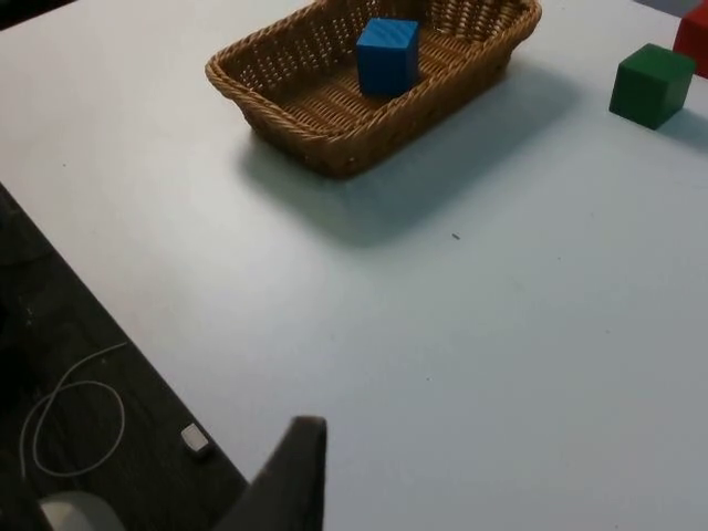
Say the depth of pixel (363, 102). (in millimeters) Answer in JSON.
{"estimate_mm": 666}
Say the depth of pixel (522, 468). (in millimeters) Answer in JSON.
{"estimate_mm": 409}
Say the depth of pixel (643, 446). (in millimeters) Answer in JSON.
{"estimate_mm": 414}
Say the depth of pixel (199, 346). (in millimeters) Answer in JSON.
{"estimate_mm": 489}
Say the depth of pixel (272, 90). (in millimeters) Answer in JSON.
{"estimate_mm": 681}
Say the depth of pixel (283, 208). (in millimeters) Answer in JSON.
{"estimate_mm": 585}
